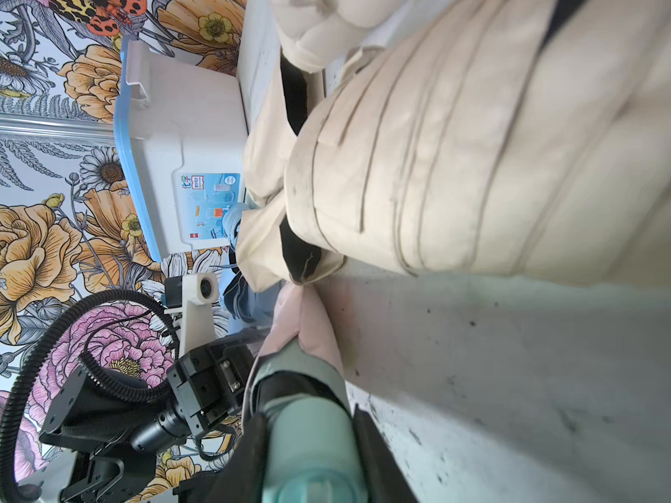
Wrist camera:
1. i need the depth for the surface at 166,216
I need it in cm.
49.2 cm
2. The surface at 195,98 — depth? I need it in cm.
44.2 cm
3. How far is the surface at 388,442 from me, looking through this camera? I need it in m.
0.154 m
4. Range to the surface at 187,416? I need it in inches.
9.4 in
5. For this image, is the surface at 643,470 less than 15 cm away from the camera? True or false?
True
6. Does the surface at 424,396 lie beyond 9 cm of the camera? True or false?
True
